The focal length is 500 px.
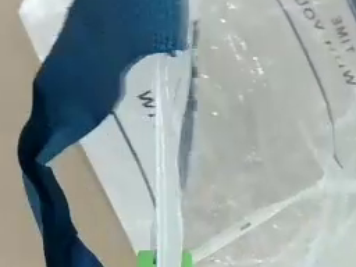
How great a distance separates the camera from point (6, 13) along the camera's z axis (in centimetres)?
36.1

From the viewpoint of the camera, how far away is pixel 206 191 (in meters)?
0.422

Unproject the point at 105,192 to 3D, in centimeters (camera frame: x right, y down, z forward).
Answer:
(-5.8, 4.7, 39.4)

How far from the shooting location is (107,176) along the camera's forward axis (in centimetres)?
39.2

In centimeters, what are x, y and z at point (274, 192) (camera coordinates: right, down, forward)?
(8.1, 5.0, 41.6)

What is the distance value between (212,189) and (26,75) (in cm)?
17.7

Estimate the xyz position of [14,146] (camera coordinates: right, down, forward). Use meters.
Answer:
(-0.124, 0.010, 0.369)

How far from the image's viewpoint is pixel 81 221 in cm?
39.0

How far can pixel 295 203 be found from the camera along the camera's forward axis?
41.3cm

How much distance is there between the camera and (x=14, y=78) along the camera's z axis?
366 mm

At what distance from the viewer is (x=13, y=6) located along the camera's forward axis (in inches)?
14.27

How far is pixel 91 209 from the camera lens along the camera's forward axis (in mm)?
392

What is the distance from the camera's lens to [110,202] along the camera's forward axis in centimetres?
39.6
